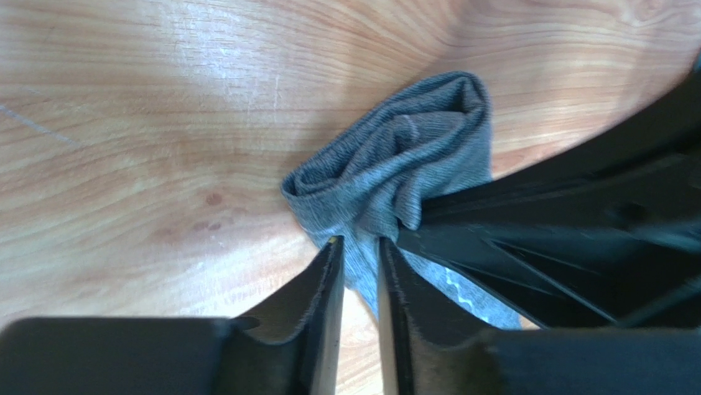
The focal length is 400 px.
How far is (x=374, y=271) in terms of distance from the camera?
0.173 metres

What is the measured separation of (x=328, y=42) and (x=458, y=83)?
0.185 feet

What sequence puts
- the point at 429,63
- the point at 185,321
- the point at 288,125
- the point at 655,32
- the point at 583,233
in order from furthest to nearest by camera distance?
the point at 655,32 > the point at 429,63 > the point at 288,125 > the point at 583,233 > the point at 185,321

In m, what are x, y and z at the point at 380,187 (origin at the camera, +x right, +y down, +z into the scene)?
(0.011, -0.004, 0.147)

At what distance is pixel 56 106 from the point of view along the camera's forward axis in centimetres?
10.0

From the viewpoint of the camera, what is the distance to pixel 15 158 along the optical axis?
0.329 feet

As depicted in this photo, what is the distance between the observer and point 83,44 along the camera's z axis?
0.097 m

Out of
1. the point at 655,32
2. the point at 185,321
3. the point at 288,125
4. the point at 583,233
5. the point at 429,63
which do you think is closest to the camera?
the point at 185,321

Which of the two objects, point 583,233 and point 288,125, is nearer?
point 583,233

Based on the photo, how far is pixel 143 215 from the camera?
0.414ft

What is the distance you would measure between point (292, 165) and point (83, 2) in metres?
0.077

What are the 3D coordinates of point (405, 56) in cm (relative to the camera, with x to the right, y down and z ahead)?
(2.2, -5.5, 15.6)

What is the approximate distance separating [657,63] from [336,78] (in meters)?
0.301

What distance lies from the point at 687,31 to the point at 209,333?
16.48 inches

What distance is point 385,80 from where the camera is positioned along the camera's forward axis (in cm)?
15.6

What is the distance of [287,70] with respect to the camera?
13.0 cm

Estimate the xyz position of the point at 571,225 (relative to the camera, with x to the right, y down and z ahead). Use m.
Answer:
(0.064, 0.008, 0.114)

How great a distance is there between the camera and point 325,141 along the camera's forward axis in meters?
0.154

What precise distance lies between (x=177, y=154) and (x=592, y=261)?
0.136 metres

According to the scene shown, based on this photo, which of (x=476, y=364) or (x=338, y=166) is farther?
(x=338, y=166)

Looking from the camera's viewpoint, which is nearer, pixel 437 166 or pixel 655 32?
pixel 437 166

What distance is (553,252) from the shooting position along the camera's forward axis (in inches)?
5.20

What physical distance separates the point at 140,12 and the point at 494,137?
17.9 cm
